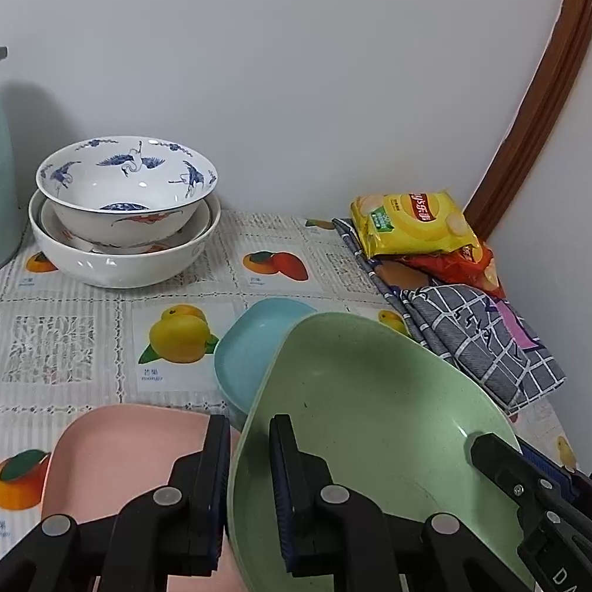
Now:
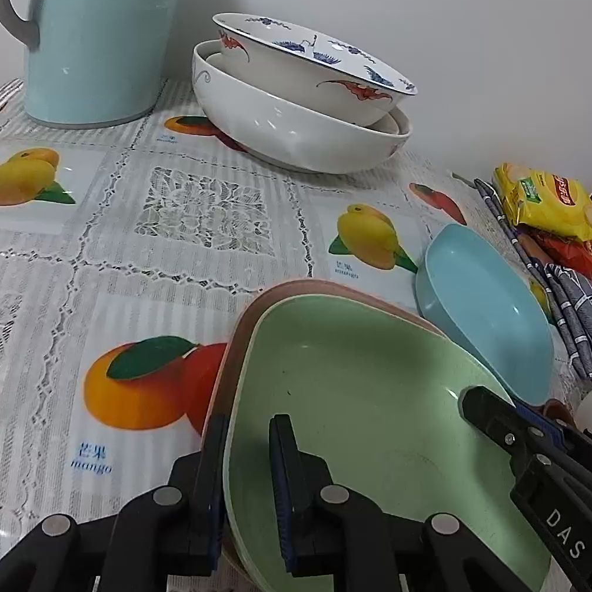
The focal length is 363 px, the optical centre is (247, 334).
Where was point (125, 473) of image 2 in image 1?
[16, 535]
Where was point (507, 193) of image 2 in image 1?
[360, 228]
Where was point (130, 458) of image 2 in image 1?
[18, 526]
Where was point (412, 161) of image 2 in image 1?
[257, 226]
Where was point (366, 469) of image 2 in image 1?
hidden
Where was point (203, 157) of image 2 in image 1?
[52, 295]
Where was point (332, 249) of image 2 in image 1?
[141, 360]
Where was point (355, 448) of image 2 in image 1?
hidden
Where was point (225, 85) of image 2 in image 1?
[47, 243]
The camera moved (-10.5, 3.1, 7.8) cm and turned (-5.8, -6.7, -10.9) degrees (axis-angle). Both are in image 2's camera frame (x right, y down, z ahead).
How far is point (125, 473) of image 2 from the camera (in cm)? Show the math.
Match in image 1: (16, 535)
Lens distortion: too large to triangulate
Estimated depth ≈ 12.8 cm
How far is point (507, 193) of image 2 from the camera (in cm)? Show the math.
Match in image 1: (360, 228)
Lens distortion: too large to triangulate
Estimated depth ≈ 36.7 cm
